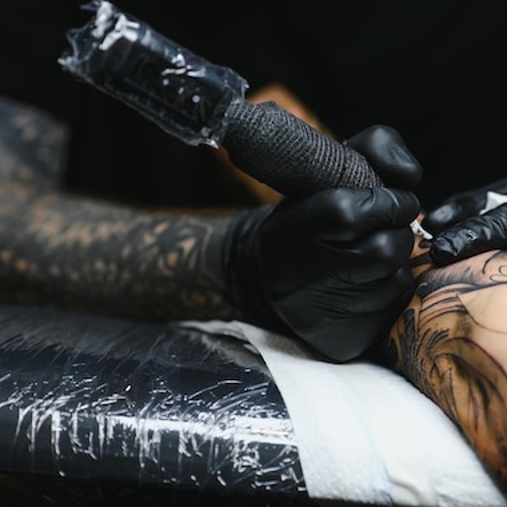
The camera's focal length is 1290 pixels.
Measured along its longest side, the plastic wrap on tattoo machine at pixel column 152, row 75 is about 4 inches.
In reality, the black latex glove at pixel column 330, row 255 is 4 inches wide.
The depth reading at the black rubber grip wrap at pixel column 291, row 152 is 27 inches.
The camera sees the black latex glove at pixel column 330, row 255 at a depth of 28 inches.
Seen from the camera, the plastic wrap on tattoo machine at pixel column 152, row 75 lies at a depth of 26 inches.
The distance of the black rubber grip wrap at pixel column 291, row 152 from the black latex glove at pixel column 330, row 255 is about 3 inches.
